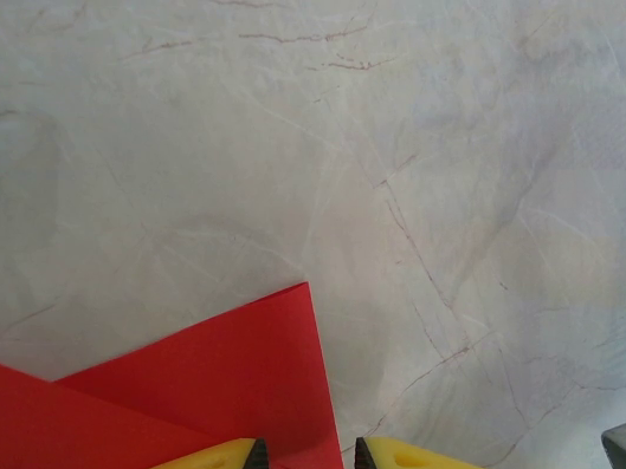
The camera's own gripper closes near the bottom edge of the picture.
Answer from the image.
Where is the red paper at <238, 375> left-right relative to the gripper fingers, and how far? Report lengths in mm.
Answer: 13 mm left
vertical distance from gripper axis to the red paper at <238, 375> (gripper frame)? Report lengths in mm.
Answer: 20 mm up
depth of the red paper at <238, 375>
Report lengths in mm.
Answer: ~86 mm
